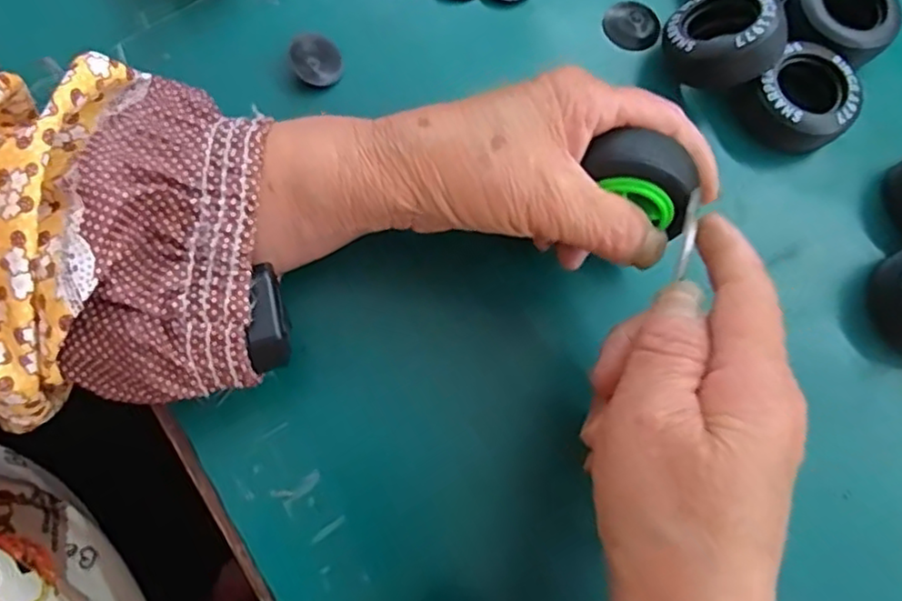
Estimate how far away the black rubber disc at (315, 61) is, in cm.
31.2
